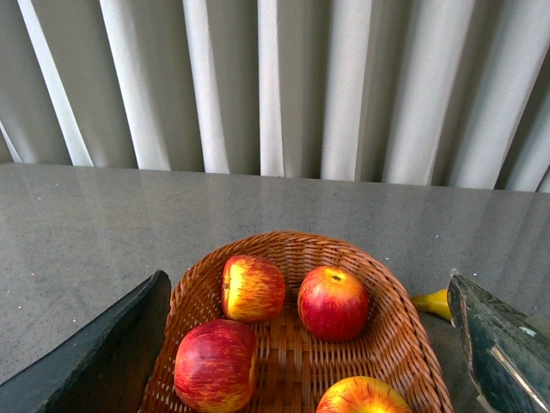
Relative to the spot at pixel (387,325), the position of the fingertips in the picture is higher.
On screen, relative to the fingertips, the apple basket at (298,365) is lower.
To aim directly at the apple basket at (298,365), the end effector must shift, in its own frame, down.
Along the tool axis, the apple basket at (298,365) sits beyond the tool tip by 13 cm.
